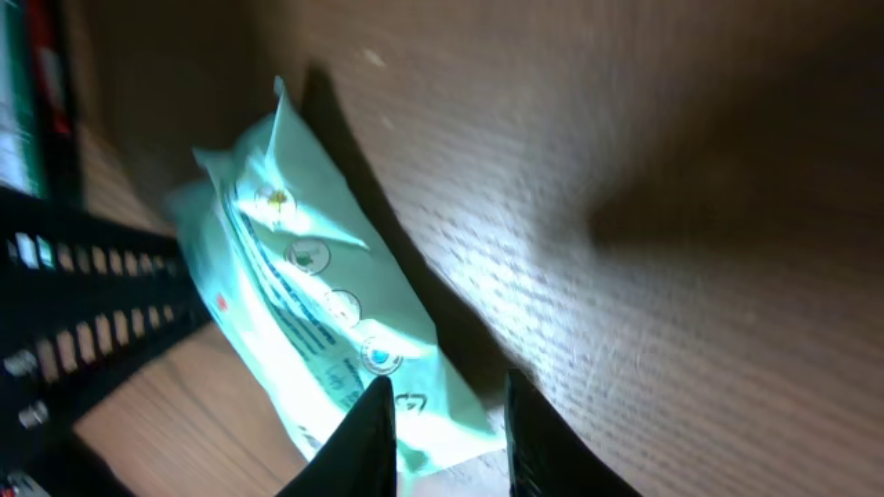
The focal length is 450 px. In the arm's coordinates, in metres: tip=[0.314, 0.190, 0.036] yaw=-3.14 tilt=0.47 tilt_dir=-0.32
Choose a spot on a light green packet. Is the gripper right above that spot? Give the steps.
Light green packet: pixel (314, 305)
Where the gripper would land: (505, 323)
Offset right in the picture ≈ -0.050 m
Offset up in the picture ≈ 0.006 m
Picture right, in the arm's axes = (cos(yaw), sin(yaw)) = (cos(-3.14), sin(-3.14)) = (-1.000, -0.002)
Picture up, in the arm's axes = (-sin(yaw), cos(yaw)) = (0.002, -1.000)
Move = offset right * picture right + offset up * picture up = -0.050 * (-1.000, -0.002) + 0.006 * (0.002, -1.000) = (0.050, -0.006) m
Target = tip + move = (0.314, 0.190) + (0.050, -0.006) = (0.364, 0.184) m
Distance to move = sqrt(0.050^2 + (-0.006)^2) = 0.050 m
Lined up (within 0.02 m)? 0.050 >= 0.02, so no
